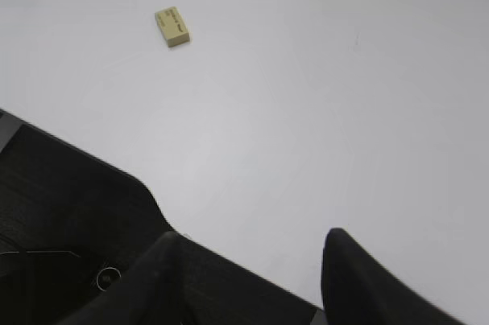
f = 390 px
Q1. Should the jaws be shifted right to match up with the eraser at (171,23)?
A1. No.

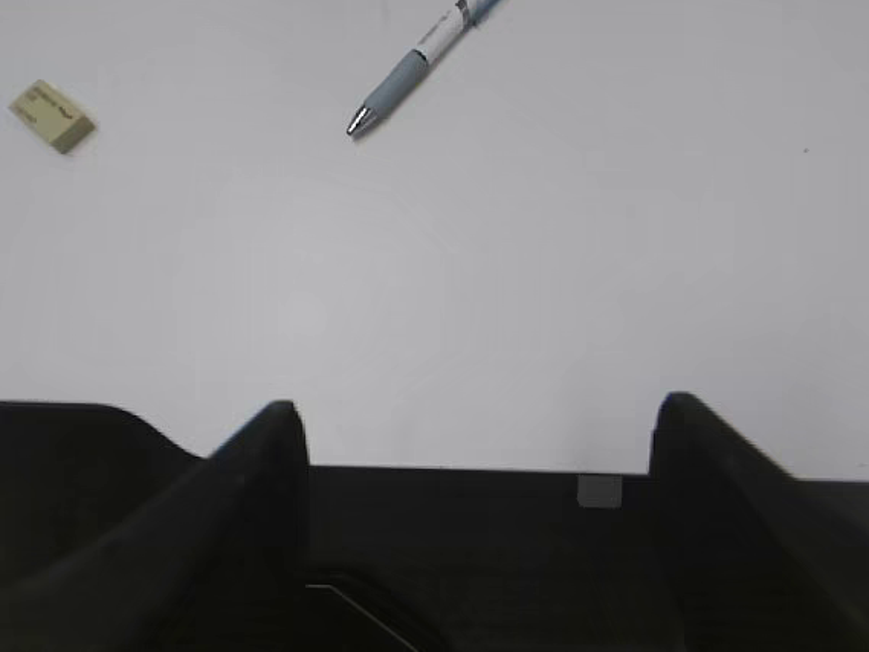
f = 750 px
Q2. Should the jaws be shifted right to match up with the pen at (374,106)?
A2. No.

